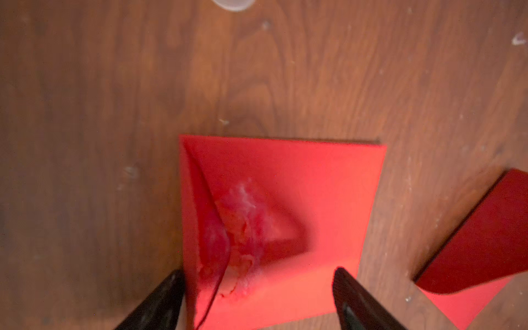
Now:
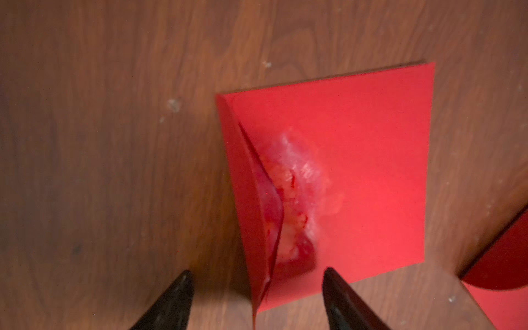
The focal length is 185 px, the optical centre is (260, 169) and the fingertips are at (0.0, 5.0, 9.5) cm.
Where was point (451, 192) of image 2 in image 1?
[405, 212]
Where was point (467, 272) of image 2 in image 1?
[420, 277]
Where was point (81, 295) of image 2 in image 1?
out of view
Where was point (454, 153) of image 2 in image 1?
[407, 180]
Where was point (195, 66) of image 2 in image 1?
[149, 132]
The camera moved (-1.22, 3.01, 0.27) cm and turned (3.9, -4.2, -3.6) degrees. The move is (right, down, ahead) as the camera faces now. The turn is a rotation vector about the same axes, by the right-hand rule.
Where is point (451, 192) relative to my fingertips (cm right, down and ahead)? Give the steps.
Match in image 1: (405, 212)
Lens distortion: small
Without the rotation = (405, 212) rotated by (-3.9, 4.2, 3.6) degrees = (428, 239)
Shift in y = 239 − 192 = 47 px
Pixels from centre = 239 − 169 = 70 px
Depth = (focal length × move down − pixels from centre × move ahead) / shift = (185 × 3.01 − 70 × 0.27) / 47 = (556.85 − 18.9) / 47 = 537.95 / 47 = 11.4 cm
Right of the camera = (x − centre x) × depth / focal length = (451 − 260) × 11.4 / 185 = 11.8 cm
Down from the camera = (y − centre y) × depth / focal length = (192 − 169) × 11.4 / 185 = 1.4 cm
From the fingertips = (right, down, depth) − fingertips = (11.8, 1.4, 11.4) − (0.0, 5.0, 9.5) = (11.8, -3.6, 1.9) cm
Between the fingers? no
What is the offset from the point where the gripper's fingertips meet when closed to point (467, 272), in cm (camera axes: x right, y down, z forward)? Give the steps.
Match in image 1: (420, 277)
Lens distortion: small
Without the rotation = (420, 277) rotated by (-3.9, 4.2, 3.6) degrees = (445, 315)
Shift in y = 315 − 272 = 43 px
Pixels from centre = 315 − 169 = 146 px
Depth = (focal length × move down − pixels from centre × move ahead) / shift = (185 × 3.01 − 146 × 0.27) / 43 = (556.85 − 39.42) / 43 = 517.43 / 43 = 12.0 cm
Right of the camera ≈ 13.5 cm
Down from the camera ≈ 6.2 cm
From the fingertips = (right, down, depth) − fingertips = (13.5, 6.2, 12.0) − (0.0, 5.0, 9.5) = (13.5, 1.2, 2.5) cm
Between the fingers? no
